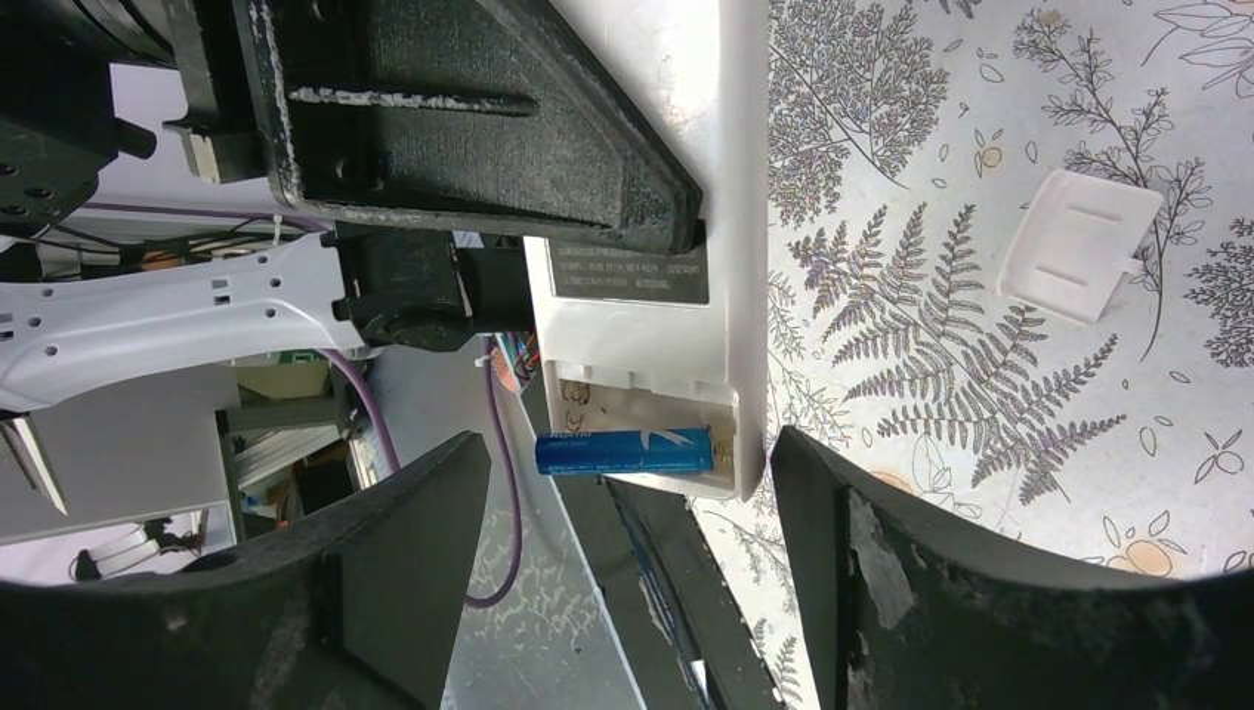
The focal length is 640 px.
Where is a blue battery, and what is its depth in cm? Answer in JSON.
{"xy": [672, 450], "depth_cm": 14.5}
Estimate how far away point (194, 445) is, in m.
2.071
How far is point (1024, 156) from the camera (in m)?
0.240
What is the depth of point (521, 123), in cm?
11.8
